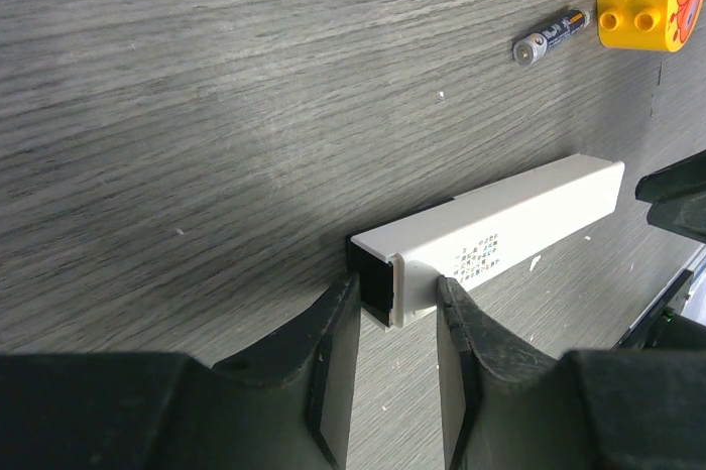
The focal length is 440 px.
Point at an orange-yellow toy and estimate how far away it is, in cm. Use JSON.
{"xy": [645, 13], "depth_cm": 18.7}
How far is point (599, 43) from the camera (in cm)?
21.7
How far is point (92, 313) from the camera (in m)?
0.102
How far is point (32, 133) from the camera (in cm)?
8.4
